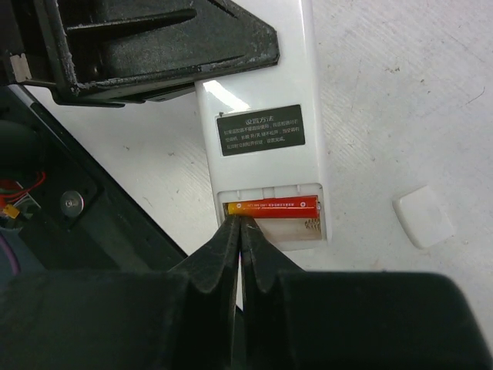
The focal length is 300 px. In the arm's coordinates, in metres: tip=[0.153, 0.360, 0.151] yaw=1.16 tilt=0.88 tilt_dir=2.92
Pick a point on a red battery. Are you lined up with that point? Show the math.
Red battery: pixel (298, 207)
Where the gripper would land if lowered vertically: (276, 201)
Error right in the image: about 0.030 m
Error up in the image: about 0.009 m
Image right, in the arm's axes = (cos(yaw), sin(yaw)) = (cos(1.16), sin(1.16)) = (0.399, 0.917)
Image up, in the arm's axes = (-sin(yaw), cos(yaw)) = (-0.917, 0.399)
Move = error right * image right + error up * image up = 0.030 * (0.399, 0.917) + 0.009 * (-0.917, 0.399) = (0.004, 0.031) m
Target = tip + move = (0.153, 0.360) + (0.004, 0.031) = (0.157, 0.391) m
Length of the move = sqrt(0.004^2 + 0.031^2) = 0.031 m
Lined up (within 0.02 m)? 0.031 >= 0.02, so no
